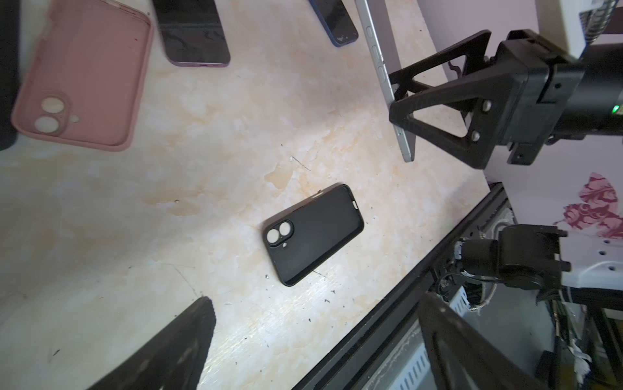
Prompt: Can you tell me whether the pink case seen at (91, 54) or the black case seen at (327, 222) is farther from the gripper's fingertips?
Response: pink case

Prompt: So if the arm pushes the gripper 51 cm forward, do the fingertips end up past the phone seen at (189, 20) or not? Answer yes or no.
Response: yes

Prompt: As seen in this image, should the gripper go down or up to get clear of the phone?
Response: down

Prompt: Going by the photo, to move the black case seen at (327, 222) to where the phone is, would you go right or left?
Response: left

